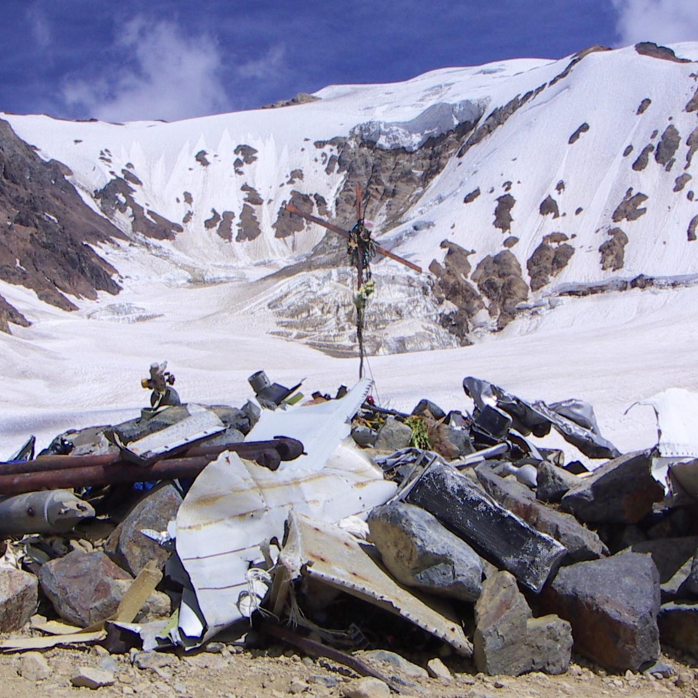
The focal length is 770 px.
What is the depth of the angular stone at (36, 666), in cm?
395.5
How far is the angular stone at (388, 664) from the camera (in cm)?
428.9
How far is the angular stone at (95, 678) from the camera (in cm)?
382.8
